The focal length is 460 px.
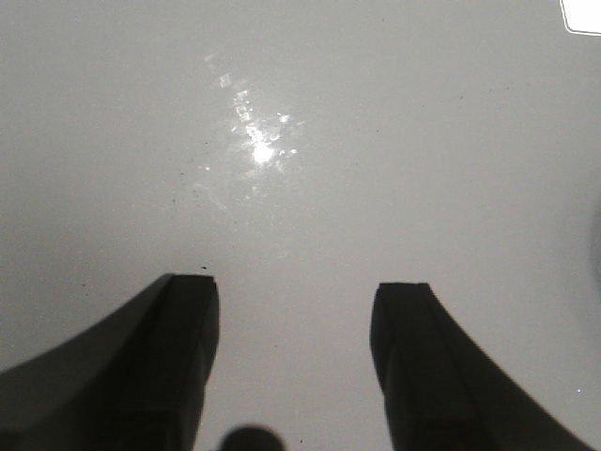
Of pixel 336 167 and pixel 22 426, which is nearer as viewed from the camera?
pixel 22 426

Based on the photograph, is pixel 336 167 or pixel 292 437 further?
pixel 336 167

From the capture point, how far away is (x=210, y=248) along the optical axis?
0.300 meters

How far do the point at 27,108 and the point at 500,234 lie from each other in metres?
0.345

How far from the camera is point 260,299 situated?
289 mm

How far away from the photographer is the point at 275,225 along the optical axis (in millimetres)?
308

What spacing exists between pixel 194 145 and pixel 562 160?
0.875 feet

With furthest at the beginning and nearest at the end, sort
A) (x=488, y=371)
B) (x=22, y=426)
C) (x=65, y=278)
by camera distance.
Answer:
1. (x=65, y=278)
2. (x=488, y=371)
3. (x=22, y=426)

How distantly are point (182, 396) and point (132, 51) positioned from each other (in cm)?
34.0

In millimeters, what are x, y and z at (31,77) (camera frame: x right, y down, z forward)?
(-202, -95, 347)

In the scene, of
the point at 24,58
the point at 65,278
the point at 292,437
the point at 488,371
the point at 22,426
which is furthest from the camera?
the point at 24,58

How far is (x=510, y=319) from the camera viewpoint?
0.956ft

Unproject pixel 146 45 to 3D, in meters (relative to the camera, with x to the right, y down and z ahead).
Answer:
(-0.122, -0.125, 0.364)

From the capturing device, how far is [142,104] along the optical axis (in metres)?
0.342

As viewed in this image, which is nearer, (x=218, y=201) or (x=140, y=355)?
(x=140, y=355)

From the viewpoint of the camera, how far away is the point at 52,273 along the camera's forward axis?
289mm

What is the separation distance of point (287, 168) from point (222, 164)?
46 mm

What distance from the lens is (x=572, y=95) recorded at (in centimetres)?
36.3

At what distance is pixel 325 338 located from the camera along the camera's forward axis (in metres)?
0.281

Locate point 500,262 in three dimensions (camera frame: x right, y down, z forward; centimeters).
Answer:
(13.2, 3.8, 30.6)

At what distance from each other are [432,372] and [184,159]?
0.272m

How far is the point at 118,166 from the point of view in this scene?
0.320 metres

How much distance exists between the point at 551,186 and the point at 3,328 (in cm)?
36.9
